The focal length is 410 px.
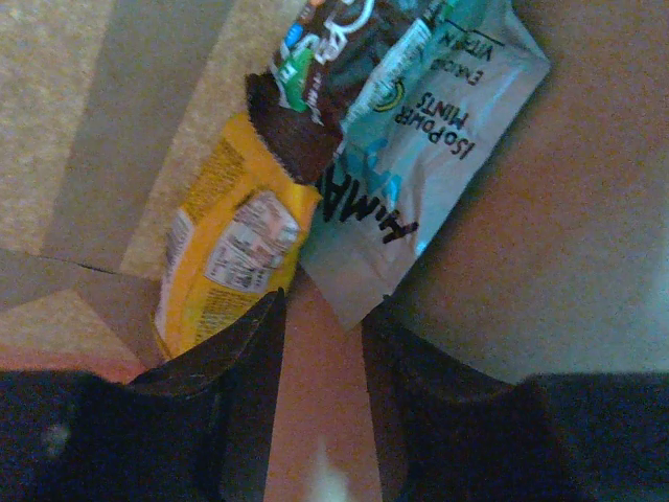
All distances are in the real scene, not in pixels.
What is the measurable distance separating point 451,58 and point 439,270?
5.7 centimetres

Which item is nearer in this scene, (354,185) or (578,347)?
(578,347)

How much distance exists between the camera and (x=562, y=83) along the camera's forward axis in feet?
0.308

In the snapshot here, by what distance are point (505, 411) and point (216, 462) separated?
4.8 centimetres

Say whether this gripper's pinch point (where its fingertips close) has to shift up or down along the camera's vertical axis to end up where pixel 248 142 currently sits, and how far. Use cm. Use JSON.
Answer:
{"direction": "up", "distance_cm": 5.3}

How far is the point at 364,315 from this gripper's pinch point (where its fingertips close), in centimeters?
2.8

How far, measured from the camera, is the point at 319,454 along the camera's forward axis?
156mm

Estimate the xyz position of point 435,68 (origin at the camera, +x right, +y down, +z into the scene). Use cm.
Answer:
(2.9, -4.9, 10.9)

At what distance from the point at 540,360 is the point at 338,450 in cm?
8.4

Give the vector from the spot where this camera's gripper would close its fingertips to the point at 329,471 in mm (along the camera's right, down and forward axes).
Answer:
(3, 62, 2)

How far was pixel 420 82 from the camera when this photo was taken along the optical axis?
11.1cm

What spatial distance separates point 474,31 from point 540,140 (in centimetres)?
3.3

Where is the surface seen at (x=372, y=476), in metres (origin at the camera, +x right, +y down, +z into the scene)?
(0.015, 0.074, 0.136)

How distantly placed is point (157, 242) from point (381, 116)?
0.089 metres

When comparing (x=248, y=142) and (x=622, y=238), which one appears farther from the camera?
(x=248, y=142)

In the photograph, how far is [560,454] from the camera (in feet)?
0.101

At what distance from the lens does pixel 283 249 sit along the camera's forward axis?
124mm

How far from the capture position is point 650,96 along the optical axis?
81mm

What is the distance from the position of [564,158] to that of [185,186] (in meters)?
0.112

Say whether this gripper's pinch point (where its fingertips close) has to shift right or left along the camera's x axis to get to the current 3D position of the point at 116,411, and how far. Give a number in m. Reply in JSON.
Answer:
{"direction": "left", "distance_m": 0.019}

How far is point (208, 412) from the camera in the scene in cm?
6.0

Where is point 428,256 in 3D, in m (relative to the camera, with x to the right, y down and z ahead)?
(0.030, 0.001, 0.121)

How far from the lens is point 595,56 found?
0.089 meters

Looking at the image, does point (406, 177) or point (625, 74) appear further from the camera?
point (406, 177)

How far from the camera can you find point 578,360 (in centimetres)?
9.0
